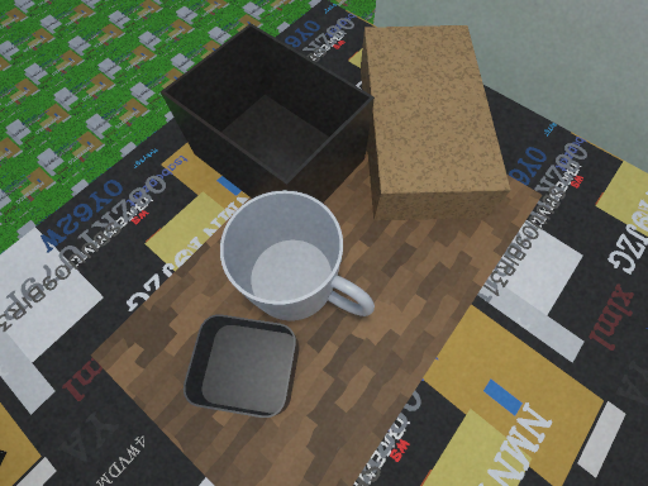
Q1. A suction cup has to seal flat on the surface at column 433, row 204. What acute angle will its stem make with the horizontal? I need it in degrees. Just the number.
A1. 0

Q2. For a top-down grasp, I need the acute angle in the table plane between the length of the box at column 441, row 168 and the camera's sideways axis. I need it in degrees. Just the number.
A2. 89

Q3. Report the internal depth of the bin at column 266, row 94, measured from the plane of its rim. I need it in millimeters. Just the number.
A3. 91

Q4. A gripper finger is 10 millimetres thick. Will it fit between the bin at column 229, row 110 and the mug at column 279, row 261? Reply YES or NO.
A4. NO

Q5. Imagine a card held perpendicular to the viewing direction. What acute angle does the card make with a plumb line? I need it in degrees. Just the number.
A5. 67

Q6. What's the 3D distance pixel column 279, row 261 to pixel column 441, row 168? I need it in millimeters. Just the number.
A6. 181

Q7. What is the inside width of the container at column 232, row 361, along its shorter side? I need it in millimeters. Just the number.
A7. 69

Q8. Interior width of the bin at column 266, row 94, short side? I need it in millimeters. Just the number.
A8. 114

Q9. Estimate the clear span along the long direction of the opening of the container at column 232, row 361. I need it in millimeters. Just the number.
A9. 79

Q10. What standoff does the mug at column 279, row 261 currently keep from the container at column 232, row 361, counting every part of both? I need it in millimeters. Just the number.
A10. 7

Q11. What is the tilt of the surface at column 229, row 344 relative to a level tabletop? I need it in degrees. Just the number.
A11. 0

